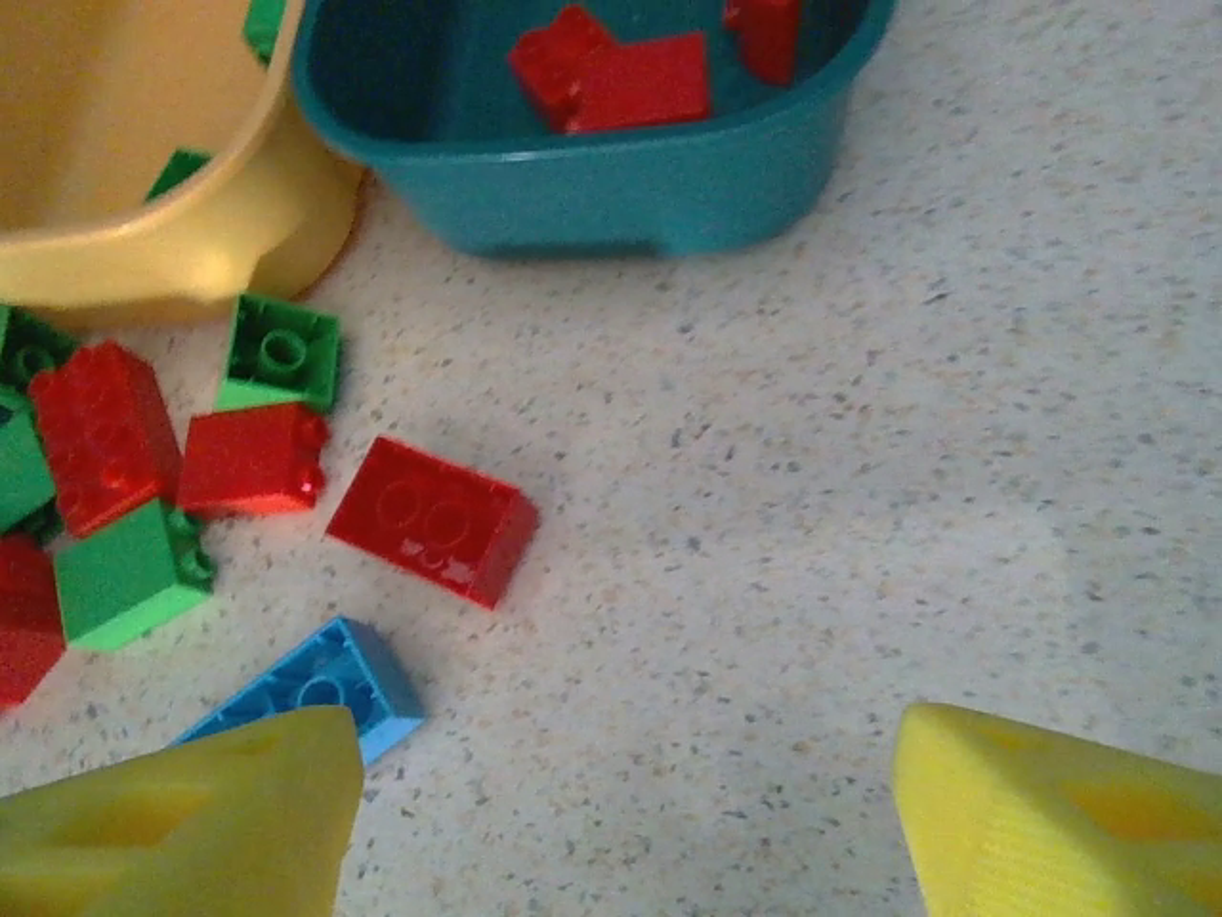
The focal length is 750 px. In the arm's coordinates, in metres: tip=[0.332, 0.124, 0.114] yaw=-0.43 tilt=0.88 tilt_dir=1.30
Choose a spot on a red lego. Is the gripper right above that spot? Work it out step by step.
Red lego: pixel (447, 524)
Where the gripper would land: (704, 763)
Error right in the image: about -0.062 m
Error up in the image: about 0.059 m
Image right, in the arm's axes = (cos(yaw), sin(yaw)) = (cos(-0.43), sin(-0.43)) = (0.909, -0.417)
Image up, in the arm's axes = (-sin(yaw), cos(yaw)) = (0.417, 0.909)
Move = error right * image right + error up * image up = -0.062 * (0.909, -0.417) + 0.059 * (0.417, 0.909) = (-0.032, 0.079) m
Goal = tip + move = (0.332, 0.124) + (-0.032, 0.079) = (0.300, 0.203) m
Length of the move = sqrt((-0.032)^2 + 0.079^2) = 0.085 m
Lined up (within 0.02 m)? 0.085 >= 0.02, so no
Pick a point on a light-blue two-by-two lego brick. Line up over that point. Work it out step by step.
Light-blue two-by-two lego brick: pixel (340, 663)
Where the gripper would land: (704, 763)
Error right in the image: about -0.095 m
Error up in the image: about 0.026 m
Image right, in the arm's axes = (cos(yaw), sin(yaw)) = (cos(-0.43), sin(-0.43)) = (0.909, -0.417)
Image up, in the arm's axes = (-sin(yaw), cos(yaw)) = (0.417, 0.909)
Move = error right * image right + error up * image up = -0.095 * (0.909, -0.417) + 0.026 * (0.417, 0.909) = (-0.076, 0.063) m
Goal = tip + move = (0.332, 0.124) + (-0.076, 0.063) = (0.256, 0.187) m
Length of the move = sqrt((-0.076)^2 + 0.063^2) = 0.099 m
Lined up before moving (within 0.02 m)? 0.099 >= 0.02, so no
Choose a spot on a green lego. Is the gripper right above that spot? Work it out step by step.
Green lego: pixel (281, 342)
Where the gripper would land: (704, 763)
Error right in the image: about -0.126 m
Error up in the image: about 0.126 m
Image right, in the arm's axes = (cos(yaw), sin(yaw)) = (cos(-0.43), sin(-0.43)) = (0.909, -0.417)
Image up, in the arm's axes = (-sin(yaw), cos(yaw)) = (0.417, 0.909)
Move = error right * image right + error up * image up = -0.126 * (0.909, -0.417) + 0.126 * (0.417, 0.909) = (-0.062, 0.167) m
Goal = tip + move = (0.332, 0.124) + (-0.062, 0.167) = (0.270, 0.291) m
Length of the move = sqrt((-0.062)^2 + 0.167^2) = 0.178 m
Lined up (within 0.02 m)? 0.178 >= 0.02, so no
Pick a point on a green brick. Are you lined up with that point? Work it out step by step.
Green brick: pixel (142, 572)
Where the gripper would land: (704, 763)
Error right in the image: about -0.162 m
Error up in the image: about 0.054 m
Image right, in the arm's axes = (cos(yaw), sin(yaw)) = (cos(-0.43), sin(-0.43)) = (0.909, -0.417)
Image up, in the arm's axes = (-sin(yaw), cos(yaw)) = (0.417, 0.909)
Move = error right * image right + error up * image up = -0.162 * (0.909, -0.417) + 0.054 * (0.417, 0.909) = (-0.125, 0.117) m
Goal = tip + move = (0.332, 0.124) + (-0.125, 0.117) = (0.207, 0.241) m
Length of the move = sqrt((-0.125)^2 + 0.117^2) = 0.171 m
Lined up (within 0.02 m)? 0.171 >= 0.02, so no
